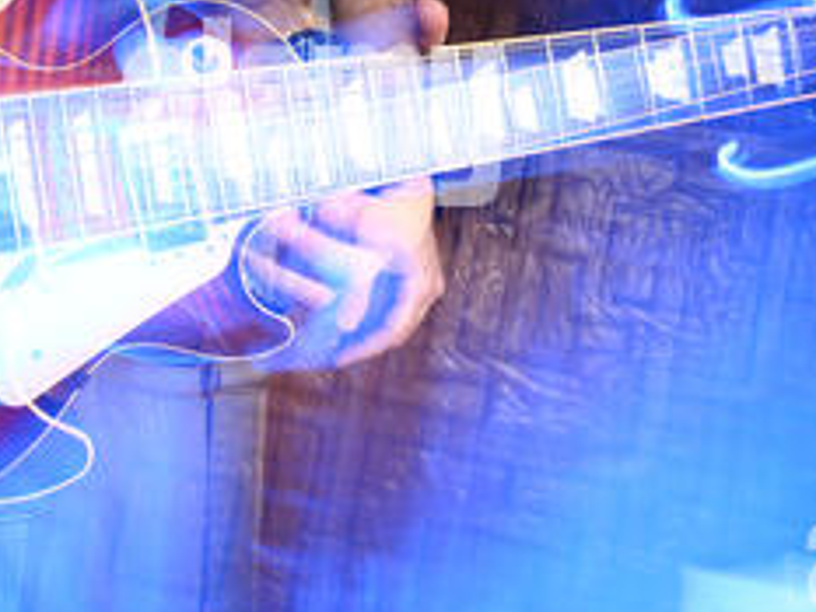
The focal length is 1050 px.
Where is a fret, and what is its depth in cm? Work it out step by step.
Location: (162, 162)
Edge pixels: (152, 85), (169, 243)
Span in the image = √((169 - 152)² + (243 - 85)²) = 159 px
Actual span ≈ 5.9 cm
Distance = focal length × actual span / span in the image = 1050 × 5.9 / 159 = 39.0 cm
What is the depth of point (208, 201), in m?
0.396
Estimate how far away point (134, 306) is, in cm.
39.0
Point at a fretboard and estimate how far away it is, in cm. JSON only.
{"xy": [376, 120], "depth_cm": 41.4}
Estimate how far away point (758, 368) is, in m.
0.520
